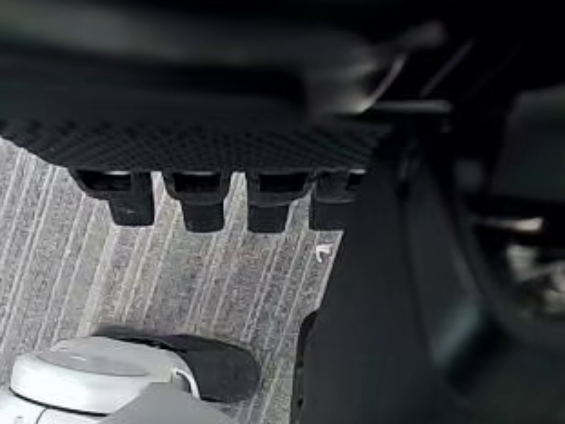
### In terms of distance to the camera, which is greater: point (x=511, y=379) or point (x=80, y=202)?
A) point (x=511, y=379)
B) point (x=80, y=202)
B

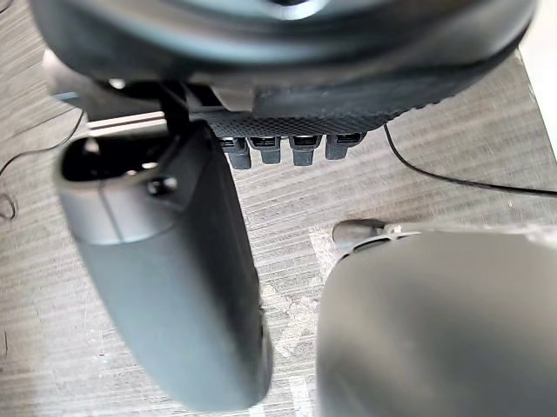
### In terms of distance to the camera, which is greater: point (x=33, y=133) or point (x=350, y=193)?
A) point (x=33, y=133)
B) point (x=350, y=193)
A

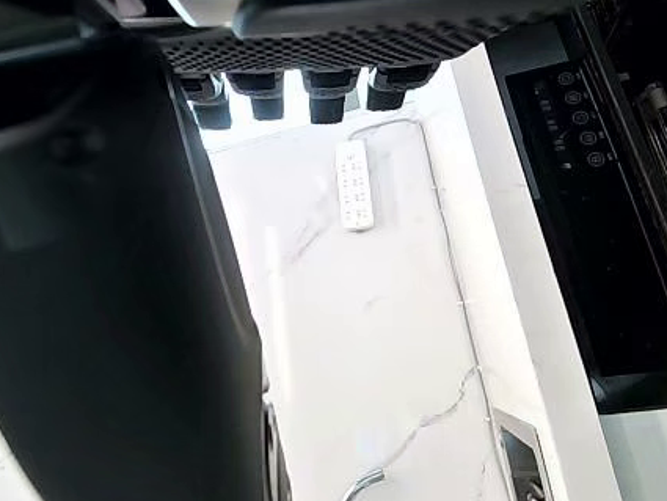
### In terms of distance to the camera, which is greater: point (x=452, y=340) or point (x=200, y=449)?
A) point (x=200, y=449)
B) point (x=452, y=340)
B

